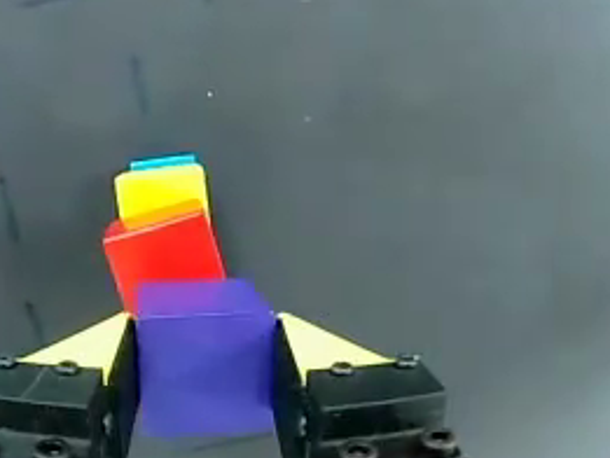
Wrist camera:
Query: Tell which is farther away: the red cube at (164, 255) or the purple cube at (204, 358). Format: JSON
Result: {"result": "red cube"}
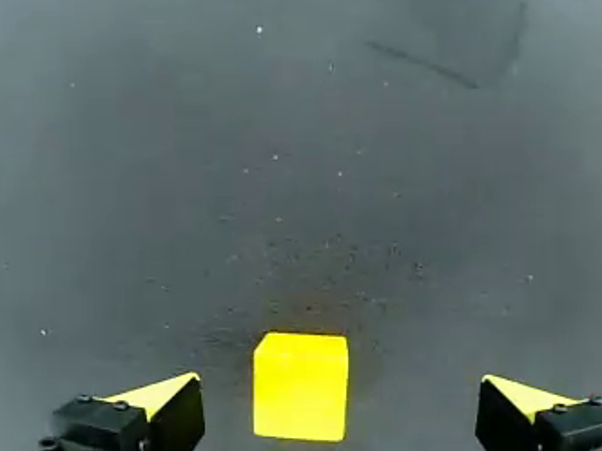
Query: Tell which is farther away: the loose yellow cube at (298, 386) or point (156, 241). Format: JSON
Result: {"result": "point (156, 241)"}
